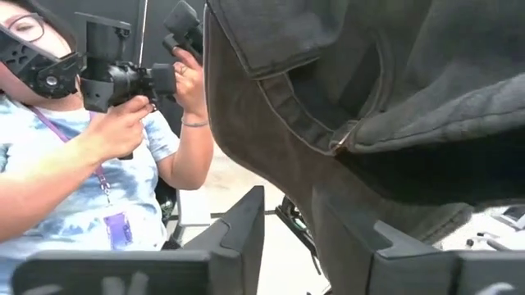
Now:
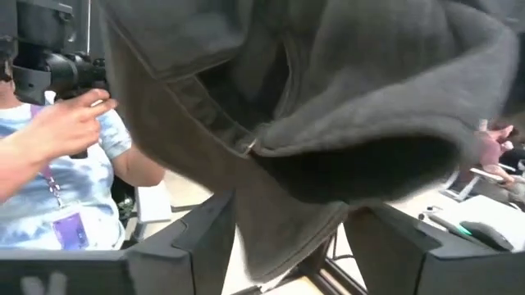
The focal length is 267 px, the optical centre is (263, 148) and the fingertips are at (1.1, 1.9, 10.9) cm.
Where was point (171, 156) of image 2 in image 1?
[249, 155]
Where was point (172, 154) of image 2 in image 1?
[250, 153]
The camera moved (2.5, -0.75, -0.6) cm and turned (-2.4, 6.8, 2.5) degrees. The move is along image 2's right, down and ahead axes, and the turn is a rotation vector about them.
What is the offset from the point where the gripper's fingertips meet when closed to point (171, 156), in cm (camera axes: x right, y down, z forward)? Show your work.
Same point in image 1: (249, 155)
Lens distortion: small
With the camera's turn undone = (249, 155) rotated by (2.4, -6.8, -2.5) degrees = (217, 145)
Shift in x = 217 − 171 = 46 px
Pixels from centre = 217 − 263 = -46 px
Depth = (focal length × move right − pixels from centre × move ahead) ÷ shift = (267 × 2.5 − (-46) × (-0.6)) ÷ 46 = (667.5 − 27.6) ÷ 46 = 639.9 ÷ 46 = 13.9 cm
Right of the camera = (x − centre x) × depth ÷ focal length = (171 − 263) × 13.9 ÷ 267 = -4.8 cm
Down from the camera = (y − centre y) × depth ÷ focal length = (156 − 148) × 13.9 ÷ 267 = 0.4 cm
Offset = (right, down, depth) − fingertips = (-4.8, 0.4, 13.9) − (1.1, 1.9, 10.9) = (-5.9, -1.5, 3.0) cm
Is that point where the fingertips would close? no
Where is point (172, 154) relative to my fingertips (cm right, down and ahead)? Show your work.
Same point in image 1: (250, 153)
Lens distortion: small
With the camera's turn undone = (250, 153) rotated by (2.4, -6.8, -2.5) degrees = (218, 143)
Shift in x = 218 − 172 = 46 px
Pixels from centre = 218 − 263 = -45 px
Depth = (focal length × move right − pixels from centre × move ahead) ÷ shift = (267 × 2.5 − (-45) × (-0.6)) ÷ 46 = (667.5 − 27) ÷ 46 = 640.5 ÷ 46 = 13.9 cm
Right of the camera = (x − centre x) × depth ÷ focal length = (172 − 263) × 13.9 ÷ 267 = -4.7 cm
Down from the camera = (y − centre y) × depth ÷ focal length = (154 − 148) × 13.9 ÷ 267 = 0.3 cm
Offset = (right, down, depth) − fingertips = (-4.7, 0.3, 13.9) − (1.1, 1.9, 10.9) = (-5.8, -1.6, 3.0) cm
Is that point where the fingertips would close? no
